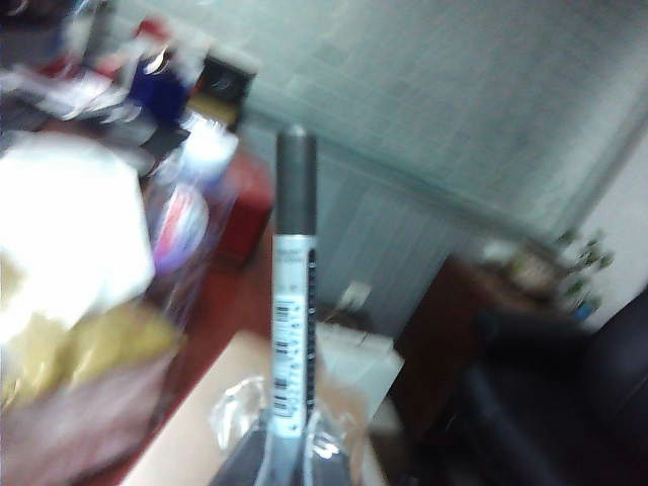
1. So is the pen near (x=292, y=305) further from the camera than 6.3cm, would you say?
Yep
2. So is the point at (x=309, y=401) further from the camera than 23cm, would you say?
Nope
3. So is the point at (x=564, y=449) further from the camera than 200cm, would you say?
Nope
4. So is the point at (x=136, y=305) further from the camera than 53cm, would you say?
Nope
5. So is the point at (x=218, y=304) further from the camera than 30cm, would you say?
Yep
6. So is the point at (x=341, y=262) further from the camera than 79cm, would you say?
Yep
